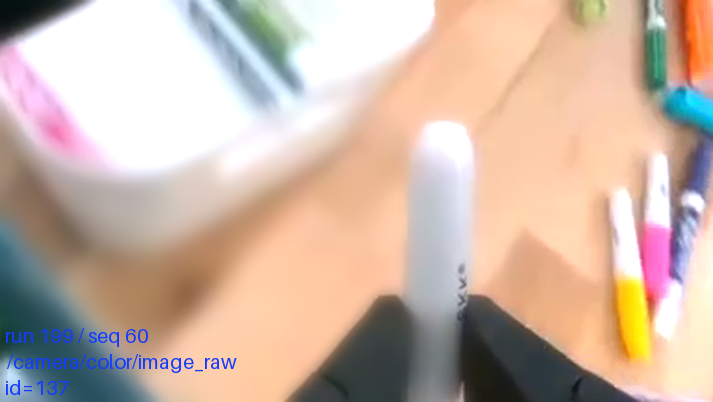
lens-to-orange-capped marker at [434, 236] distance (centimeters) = 10
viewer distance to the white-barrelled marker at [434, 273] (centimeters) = 10
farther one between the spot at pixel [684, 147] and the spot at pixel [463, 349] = spot at pixel [684, 147]
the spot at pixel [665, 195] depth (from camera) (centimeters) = 30
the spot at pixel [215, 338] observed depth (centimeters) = 21
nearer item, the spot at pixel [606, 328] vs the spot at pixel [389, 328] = spot at pixel [389, 328]
